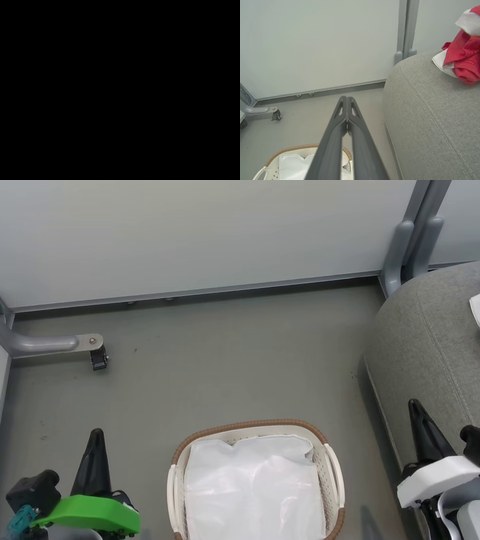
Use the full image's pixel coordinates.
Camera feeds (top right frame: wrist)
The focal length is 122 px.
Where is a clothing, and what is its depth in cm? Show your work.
Position in the image: (472, 60)
Opposite edges: (467, 10), (467, 84)
Apparent size = 84 - 10 = 74 px
Physical size ≈ 12.9 cm
Depth = focal length × physical size / apparent size = 122 × 12.9 / 74 = 21.3 cm
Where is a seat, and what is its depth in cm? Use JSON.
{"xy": [444, 112], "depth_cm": 21.0}
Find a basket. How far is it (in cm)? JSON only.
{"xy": [295, 148], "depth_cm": 44.5}
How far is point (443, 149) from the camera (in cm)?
18.6
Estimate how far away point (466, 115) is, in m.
0.188
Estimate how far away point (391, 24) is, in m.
0.546
